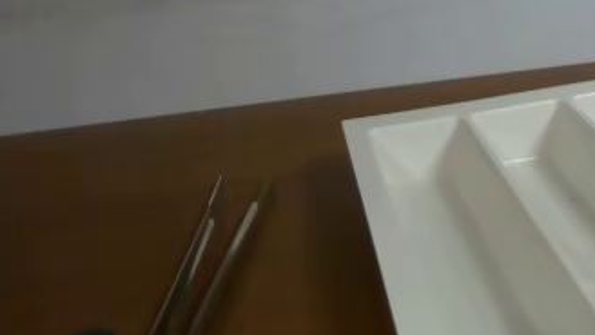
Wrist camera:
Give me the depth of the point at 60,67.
25.0 inches

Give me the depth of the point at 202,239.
17.5 inches

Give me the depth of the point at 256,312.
14.5 inches

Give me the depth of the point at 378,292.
14.3 inches

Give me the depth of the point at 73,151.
24.2 inches

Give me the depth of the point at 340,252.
15.9 inches

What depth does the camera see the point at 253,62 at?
24.6 inches

